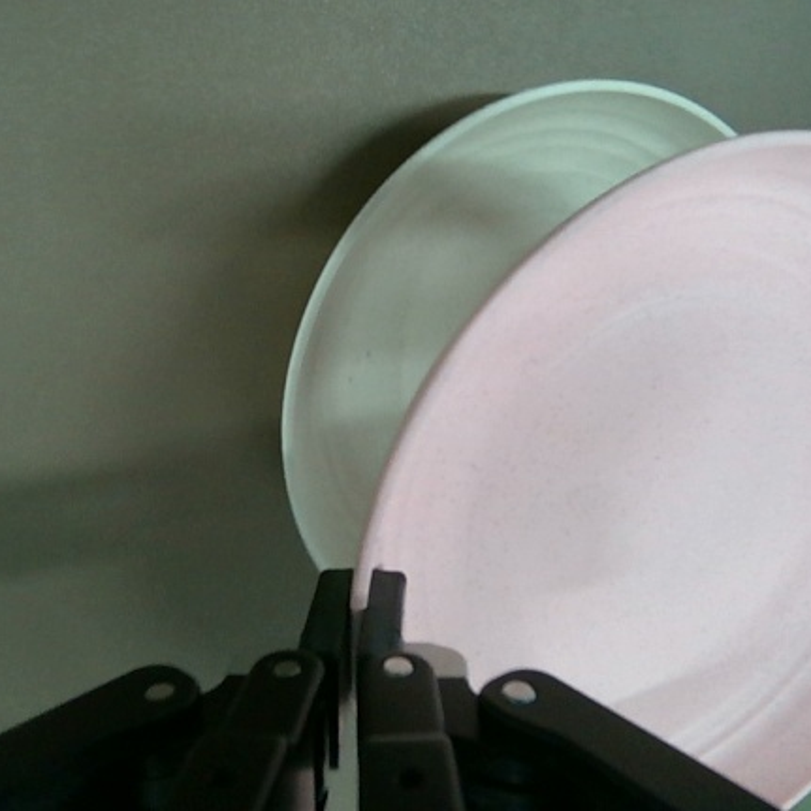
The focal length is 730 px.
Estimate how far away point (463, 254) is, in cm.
22.1
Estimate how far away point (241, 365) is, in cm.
21.8
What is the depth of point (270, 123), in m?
0.200
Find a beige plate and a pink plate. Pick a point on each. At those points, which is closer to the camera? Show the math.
Beige plate: pixel (399, 339), depth ≈ 22.1 cm
Pink plate: pixel (700, 473), depth ≈ 18.2 cm
Depths: 18.2 < 22.1
Answer: pink plate
